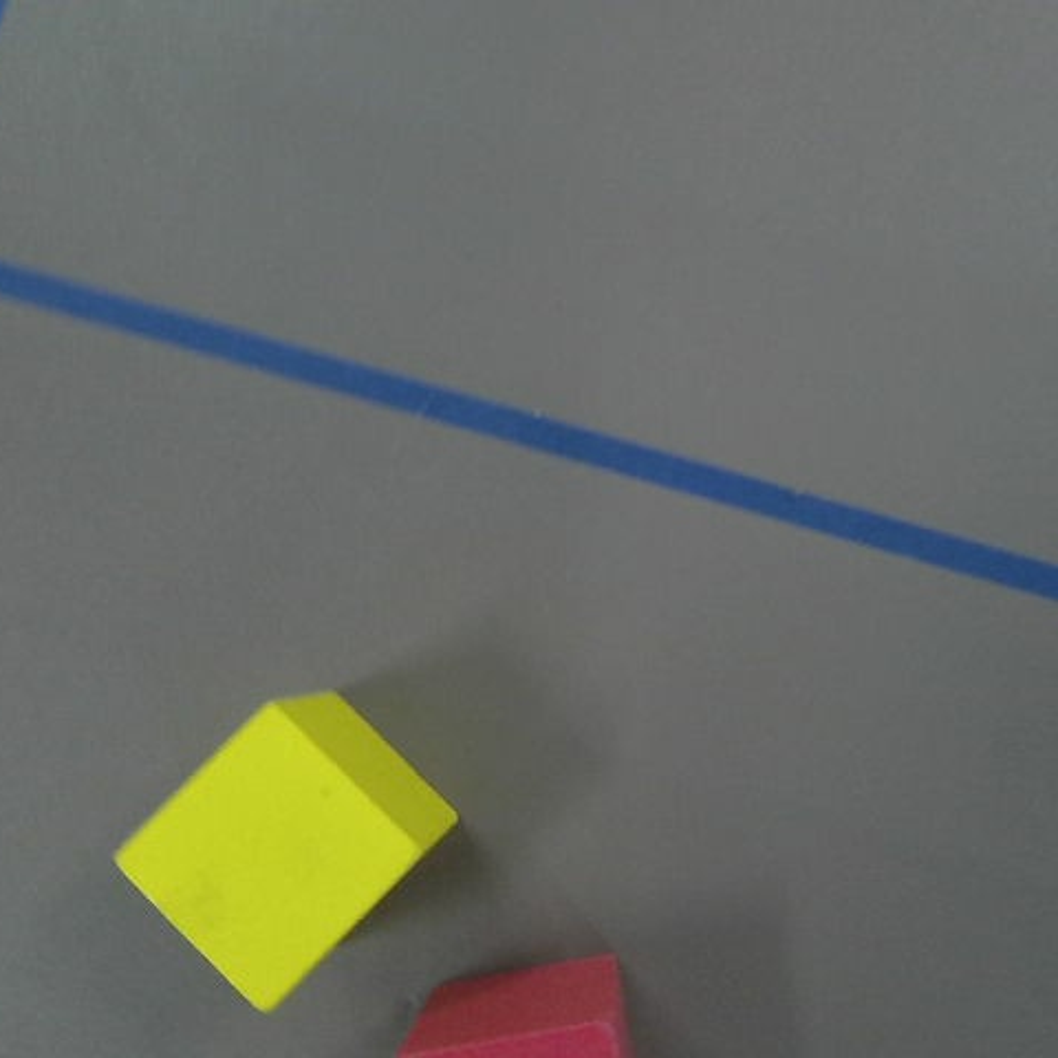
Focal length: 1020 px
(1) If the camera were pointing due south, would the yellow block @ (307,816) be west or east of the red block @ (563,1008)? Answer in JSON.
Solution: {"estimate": "east"}
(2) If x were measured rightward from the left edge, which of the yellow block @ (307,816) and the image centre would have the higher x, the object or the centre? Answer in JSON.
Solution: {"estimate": "the centre"}
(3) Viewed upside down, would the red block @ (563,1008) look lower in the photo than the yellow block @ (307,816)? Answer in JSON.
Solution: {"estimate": "no"}
